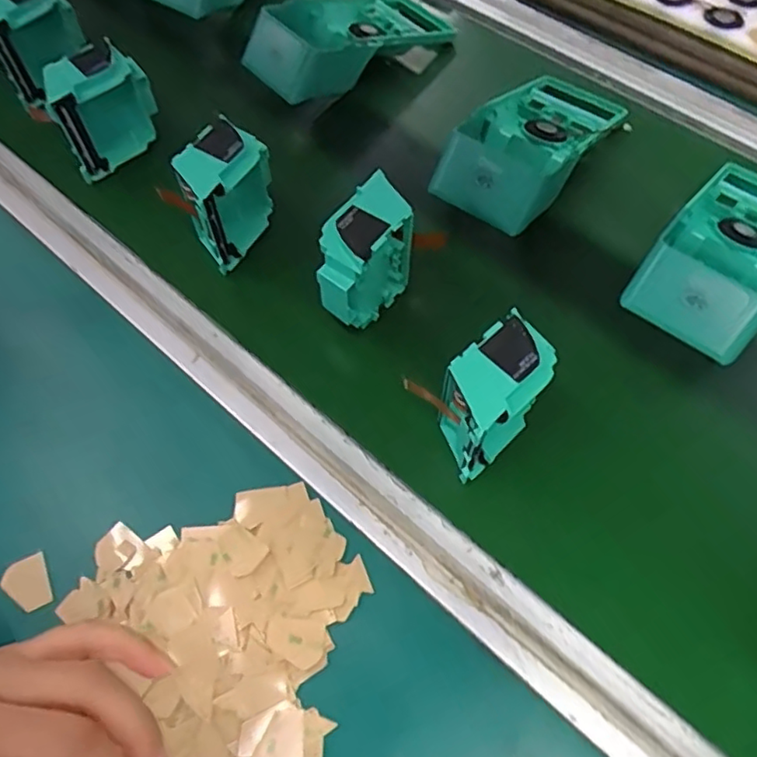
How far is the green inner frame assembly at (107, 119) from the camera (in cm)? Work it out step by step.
Opposite edges: (77, 52), (133, 159)
True size ≈ 9.1 cm
Size in pixels = sqrt((133 - 77)^2 + (159 - 52)^2) = 121 px
Focal length ≈ 620 px
Depth = focal length * true size / size in pixels = 620 * 9.1 / 121 = 46.6 cm
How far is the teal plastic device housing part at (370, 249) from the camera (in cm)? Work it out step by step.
Opposite edges: (366, 180), (366, 327)
True size ≈ 9.6 cm
Size in pixels = 327 - 180 = 147 px
Depth = focal length * true size / size in pixels = 620 * 9.6 / 147 = 40.5 cm
